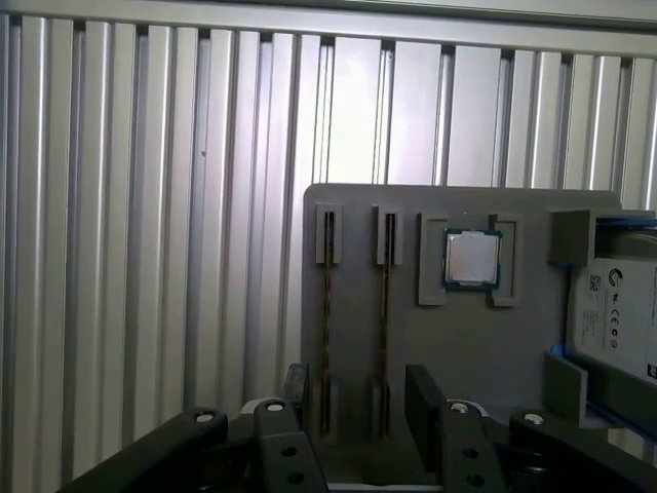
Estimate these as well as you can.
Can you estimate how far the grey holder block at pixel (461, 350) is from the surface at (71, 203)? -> 10.6 in
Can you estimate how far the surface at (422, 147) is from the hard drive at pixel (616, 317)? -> 5.7 in
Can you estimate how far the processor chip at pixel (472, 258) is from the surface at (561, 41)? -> 6.0 in
